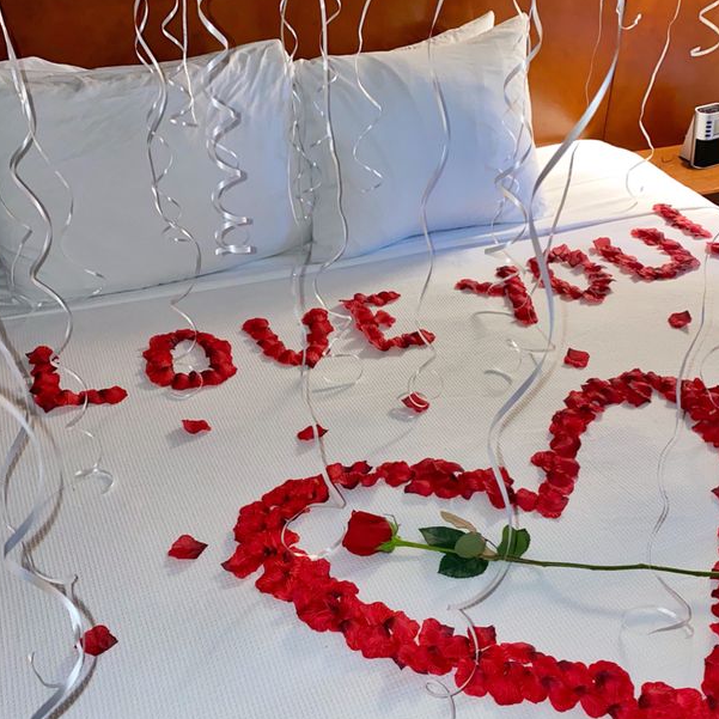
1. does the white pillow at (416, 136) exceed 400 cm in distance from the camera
No.
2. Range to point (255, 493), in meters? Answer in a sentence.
From the lens, point (255, 493) is about 1.951 m away.
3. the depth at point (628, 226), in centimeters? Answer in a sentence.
In camera coordinates, point (628, 226) has a depth of 272.9 cm.
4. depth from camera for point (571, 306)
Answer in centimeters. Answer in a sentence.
Point (571, 306) appears at a camera distance of 243.9 cm.
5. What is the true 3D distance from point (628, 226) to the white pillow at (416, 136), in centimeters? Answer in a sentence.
The 3D distance between point (628, 226) and the white pillow at (416, 136) comes to 59.5 cm.
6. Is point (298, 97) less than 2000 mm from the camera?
No.
